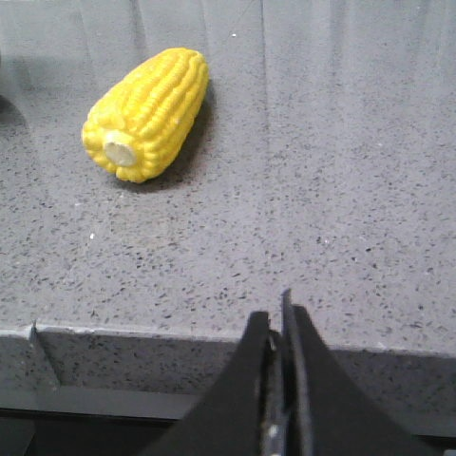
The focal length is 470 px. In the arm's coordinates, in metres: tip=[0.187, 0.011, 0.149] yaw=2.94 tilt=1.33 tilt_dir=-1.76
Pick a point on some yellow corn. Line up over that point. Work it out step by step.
Yellow corn: at (135, 130)
Going straight down, the gripper lands at: (291, 450)
Offset right in the image ≈ -0.074 m
Offset up in the image ≈ 0.149 m
Image right, in the arm's axes = (cos(yaw), sin(yaw)) = (cos(2.94), sin(2.94)) = (-0.980, 0.200)
Image up, in the arm's axes = (-sin(yaw), cos(yaw)) = (-0.200, -0.980)
Move = offset right × image right + offset up × image up = -0.074 × (-0.980, 0.200) + 0.149 × (-0.200, -0.980) = (0.043, -0.161) m
New position = tip + move = (0.187, 0.011) + (0.043, -0.161) = (0.230, -0.150) m
Distance to move = √(0.043² + (-0.161)²) = 0.167 m
Already lined up (within 0.02 m)? 0.167 ≥ 0.02, so no
